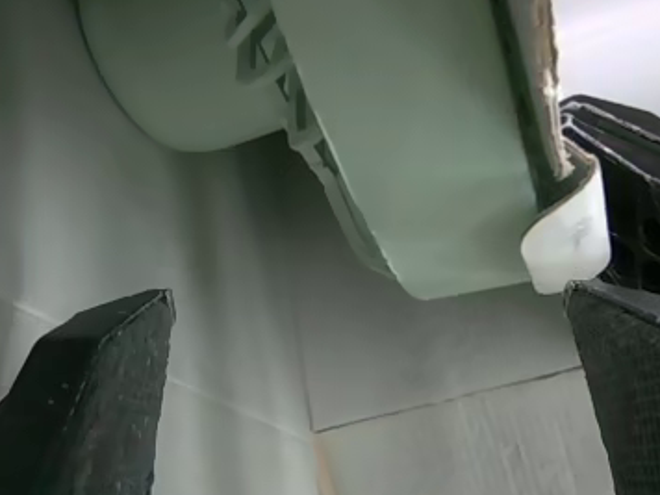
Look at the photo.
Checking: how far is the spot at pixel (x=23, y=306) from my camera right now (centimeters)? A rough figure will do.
approximately 10 centimeters
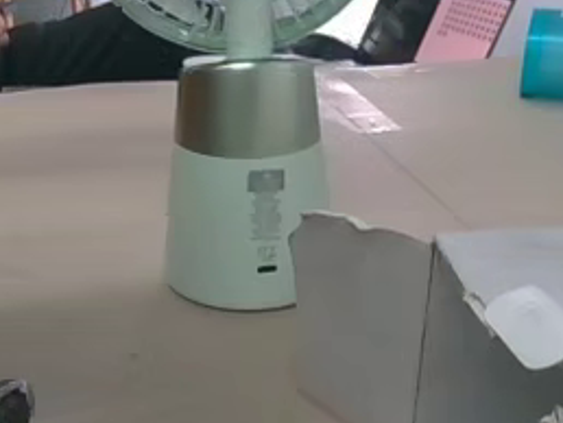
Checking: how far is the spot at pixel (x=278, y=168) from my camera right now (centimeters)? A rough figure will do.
approximately 34 centimeters
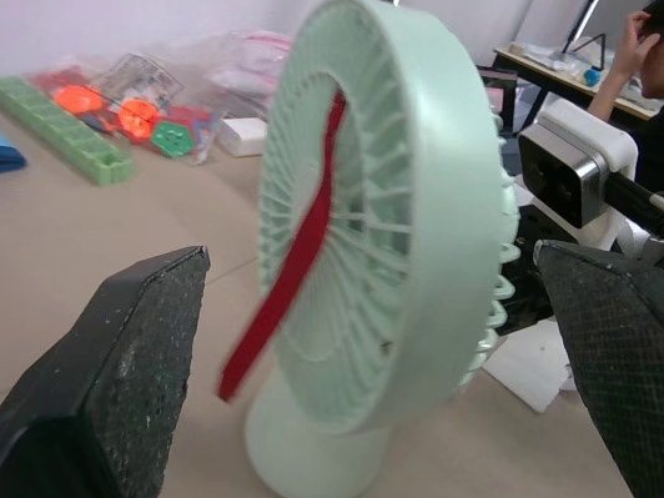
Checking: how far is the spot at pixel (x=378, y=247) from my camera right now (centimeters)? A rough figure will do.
approximately 13 centimeters
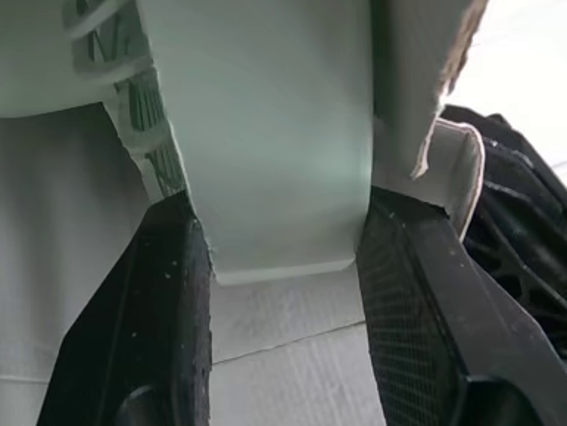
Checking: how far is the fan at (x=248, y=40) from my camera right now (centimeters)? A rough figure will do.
approximately 7 centimeters
